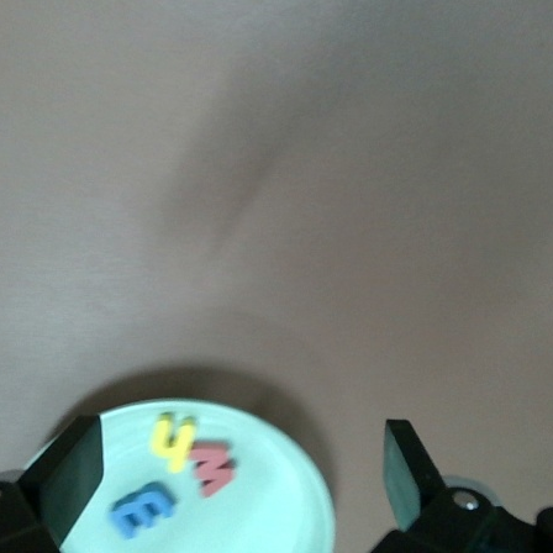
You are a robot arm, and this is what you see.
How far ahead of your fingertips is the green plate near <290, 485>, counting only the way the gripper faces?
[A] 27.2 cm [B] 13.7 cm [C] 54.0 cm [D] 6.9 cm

B

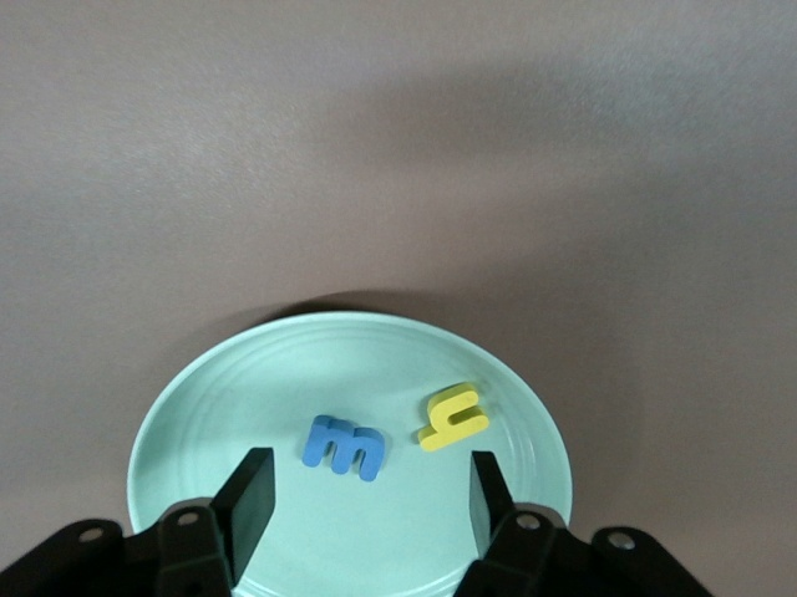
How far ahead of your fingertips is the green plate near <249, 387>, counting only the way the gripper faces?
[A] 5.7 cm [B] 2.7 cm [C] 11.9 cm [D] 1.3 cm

A

